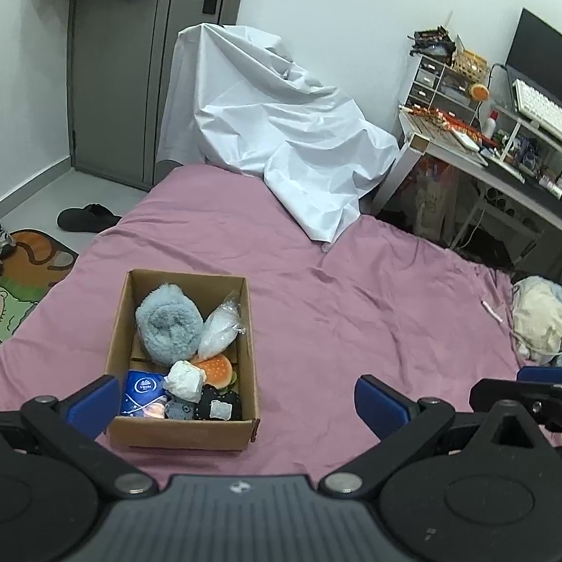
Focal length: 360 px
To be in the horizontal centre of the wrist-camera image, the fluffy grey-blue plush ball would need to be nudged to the right.
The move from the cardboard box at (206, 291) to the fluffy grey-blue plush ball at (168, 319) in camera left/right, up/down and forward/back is 1.6 inches left, 1.4 inches down and 2.1 inches back.
